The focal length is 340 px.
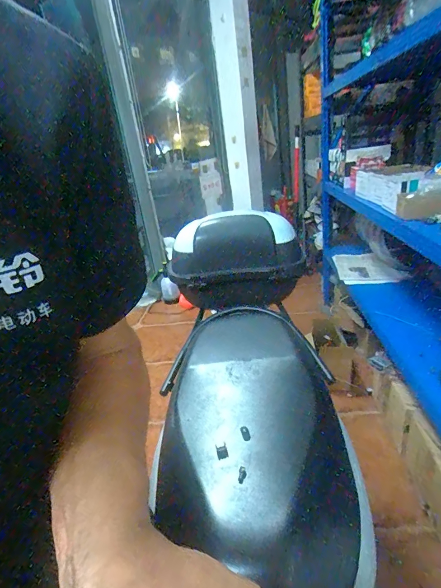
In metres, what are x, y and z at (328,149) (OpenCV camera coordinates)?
(0.665, -0.894, 2.111)

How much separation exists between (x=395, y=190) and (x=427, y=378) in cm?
67.7

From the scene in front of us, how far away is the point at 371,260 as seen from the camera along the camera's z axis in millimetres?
2044

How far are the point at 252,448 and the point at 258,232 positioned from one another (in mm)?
530

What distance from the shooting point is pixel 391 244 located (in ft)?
6.024

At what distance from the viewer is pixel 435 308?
4.785 feet

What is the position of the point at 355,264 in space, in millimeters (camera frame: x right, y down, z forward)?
(864, -190, 2192)

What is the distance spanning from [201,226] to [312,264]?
202.4cm

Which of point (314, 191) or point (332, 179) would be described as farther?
point (314, 191)

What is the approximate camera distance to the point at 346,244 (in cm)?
236.1

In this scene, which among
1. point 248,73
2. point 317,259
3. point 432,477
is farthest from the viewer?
point 317,259

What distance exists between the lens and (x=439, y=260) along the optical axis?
37.14 inches

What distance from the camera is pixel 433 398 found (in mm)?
1114

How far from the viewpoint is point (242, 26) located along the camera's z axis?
2.269 metres

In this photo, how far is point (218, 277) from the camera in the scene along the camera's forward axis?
2.885 ft

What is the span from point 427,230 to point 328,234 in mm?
1526

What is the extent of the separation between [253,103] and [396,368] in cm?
206.6

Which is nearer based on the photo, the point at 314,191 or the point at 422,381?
the point at 422,381

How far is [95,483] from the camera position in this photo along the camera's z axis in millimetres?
200

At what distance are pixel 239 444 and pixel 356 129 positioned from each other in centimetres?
266.8

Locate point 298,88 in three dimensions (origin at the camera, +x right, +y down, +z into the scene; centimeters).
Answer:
(55.8, -147.3, 244.8)

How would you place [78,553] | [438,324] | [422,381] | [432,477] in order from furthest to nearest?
[438,324]
[422,381]
[432,477]
[78,553]

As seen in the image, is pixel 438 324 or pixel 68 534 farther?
pixel 438 324
